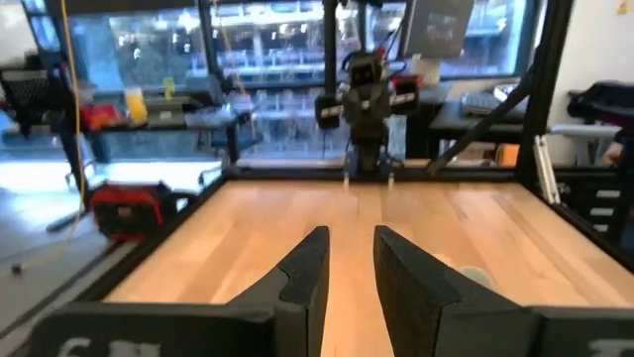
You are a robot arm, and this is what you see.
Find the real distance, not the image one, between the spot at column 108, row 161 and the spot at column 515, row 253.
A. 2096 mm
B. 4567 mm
B
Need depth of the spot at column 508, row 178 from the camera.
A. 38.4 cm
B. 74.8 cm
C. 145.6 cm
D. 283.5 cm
B
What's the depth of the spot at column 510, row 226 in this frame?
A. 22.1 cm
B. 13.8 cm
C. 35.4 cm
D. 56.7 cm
D
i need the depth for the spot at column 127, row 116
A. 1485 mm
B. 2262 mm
B
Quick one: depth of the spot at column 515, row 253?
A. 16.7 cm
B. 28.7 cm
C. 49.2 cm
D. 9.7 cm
C
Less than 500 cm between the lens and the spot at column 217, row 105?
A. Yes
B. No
A
